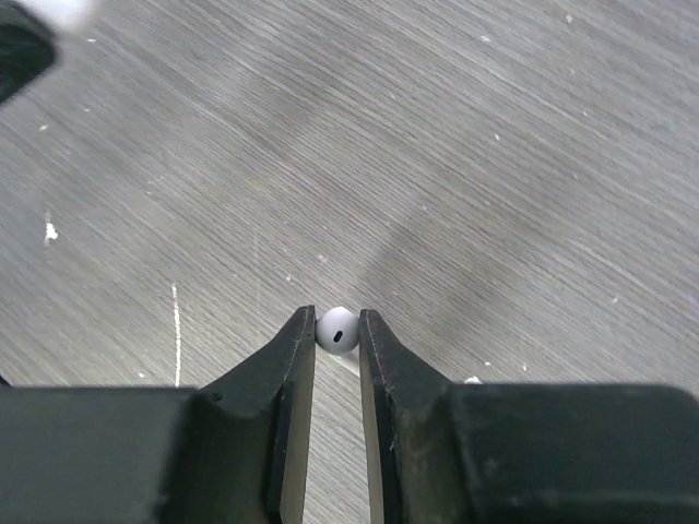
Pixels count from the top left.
<question>What's the z-distance of the point at <587, 441> from the camera?</question>
<answer>~0.031 meters.</answer>
<question>What's the camera's distance to the point at <113, 209>?</question>
<answer>~0.270 meters.</answer>
<question>Estimate how far from the lens the point at <331, 135> is.</question>
<answer>~0.244 meters.</answer>
<question>Work out how far the point at <348, 118> is from the camera's viewpoint.</question>
<answer>~0.242 meters.</answer>
<question>i need the depth for the point at <461, 373></question>
<answer>~0.227 meters.</answer>
